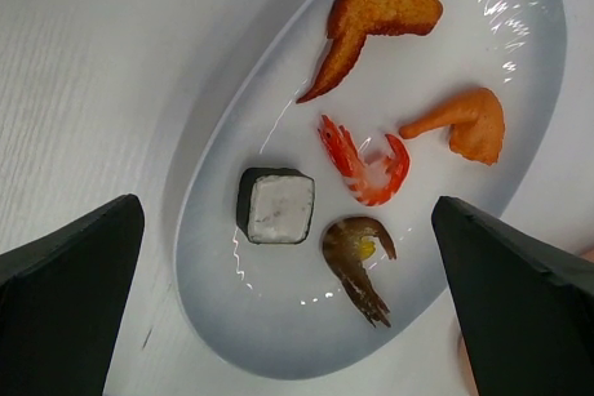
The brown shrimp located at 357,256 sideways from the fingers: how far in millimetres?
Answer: right by 40
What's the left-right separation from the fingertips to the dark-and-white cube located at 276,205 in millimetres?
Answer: left by 11
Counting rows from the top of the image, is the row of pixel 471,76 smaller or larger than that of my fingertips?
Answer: smaller
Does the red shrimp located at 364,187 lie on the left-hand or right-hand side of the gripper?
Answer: right
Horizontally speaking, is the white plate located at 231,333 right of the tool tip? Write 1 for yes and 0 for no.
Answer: 0
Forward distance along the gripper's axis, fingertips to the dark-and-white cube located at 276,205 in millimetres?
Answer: 79
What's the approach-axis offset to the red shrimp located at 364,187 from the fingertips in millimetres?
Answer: 107
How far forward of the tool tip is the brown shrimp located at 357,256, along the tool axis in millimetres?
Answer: 76
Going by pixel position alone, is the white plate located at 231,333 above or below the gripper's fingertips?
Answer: below
